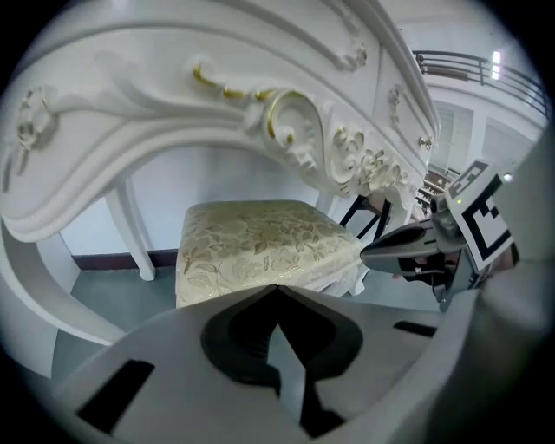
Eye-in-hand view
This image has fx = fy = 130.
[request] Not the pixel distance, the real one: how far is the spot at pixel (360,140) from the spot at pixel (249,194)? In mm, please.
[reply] roughly 498mm
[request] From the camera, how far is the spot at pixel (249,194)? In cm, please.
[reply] roughly 55.6cm
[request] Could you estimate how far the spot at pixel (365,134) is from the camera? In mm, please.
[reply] roughly 102mm
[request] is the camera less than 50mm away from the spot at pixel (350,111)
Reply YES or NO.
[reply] NO
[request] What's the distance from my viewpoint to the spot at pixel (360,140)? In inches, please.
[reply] roughly 4.0in
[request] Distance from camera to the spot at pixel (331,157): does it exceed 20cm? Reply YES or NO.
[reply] NO
